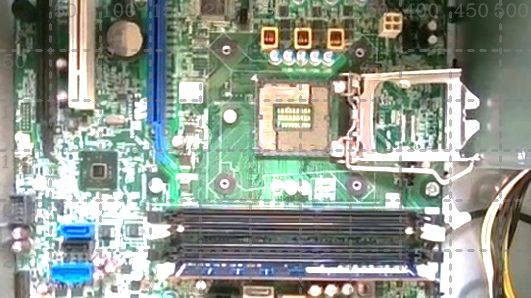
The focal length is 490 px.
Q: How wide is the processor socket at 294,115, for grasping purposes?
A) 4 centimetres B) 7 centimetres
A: A
